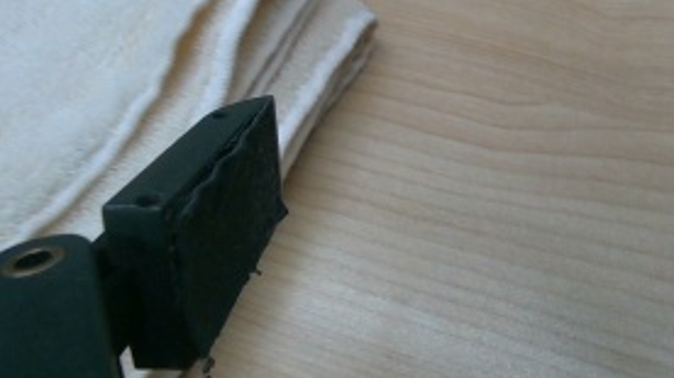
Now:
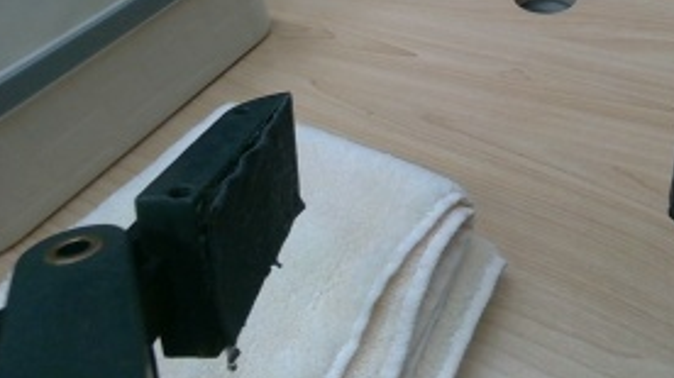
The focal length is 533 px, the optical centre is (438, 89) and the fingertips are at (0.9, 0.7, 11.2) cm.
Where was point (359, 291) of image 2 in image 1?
[165, 35]
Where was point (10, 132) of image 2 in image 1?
out of view
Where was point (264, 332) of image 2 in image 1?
[39, 97]
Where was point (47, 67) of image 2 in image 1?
out of view
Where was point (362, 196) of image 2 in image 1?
out of view
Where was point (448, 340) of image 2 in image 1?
[292, 93]
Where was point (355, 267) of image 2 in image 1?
[162, 12]
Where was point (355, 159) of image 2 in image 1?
out of view
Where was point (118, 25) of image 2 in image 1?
out of view
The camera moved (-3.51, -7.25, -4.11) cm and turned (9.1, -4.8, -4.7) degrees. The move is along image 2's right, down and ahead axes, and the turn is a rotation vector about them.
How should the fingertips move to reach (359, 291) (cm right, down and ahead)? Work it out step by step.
Same point in image 1: (165, 35)
Lens distortion: small
Corrected for the turn = (165, 35) rotated by (-9.1, 4.8, 4.7) degrees = (222, 101)
Disparity in y = 101 − 291 = -190 px
Pixels from centre = 101 − 89 = 12 px
Depth = (focal length × move down − pixels from centre × move ahead) / disparity = (533 × (-7.25) − 12 × (-4.11)) / (-190) = (-3864.25 − (-49.32)) / (-190) = -3814.93 / (-190) = 20.1 cm
Right of the camera = (x − centre x) × depth / focal length = (359 − 438) × 20.1 / 533 = -3.0 cm
Down from the camera = (y − centre y) × depth / focal length = (291 − 89) × 20.1 / 533 = 7.6 cm
Offset = (right, down, depth) − fingertips = (-3.0, 7.6, 20.1) − (0.9, 0.7, 11.2) = (-3.9, 6.9, 8.9) cm
Is that point where the fingertips would close? no
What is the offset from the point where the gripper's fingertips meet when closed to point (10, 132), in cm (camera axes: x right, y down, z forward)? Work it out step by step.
Same point in image 1: out of view, so can't triangulate
Depth by eye ≈ 26.2 cm
Right of the camera ≈ -21.3 cm
Down from the camera ≈ 2.2 cm
Offset = (right, down, depth) − fingertips = (-21.3, 2.2, 26.2) − (0.9, 0.7, 11.2) = (-22.2, 1.5, 15.0) cm
Is that point where the fingertips would close? no
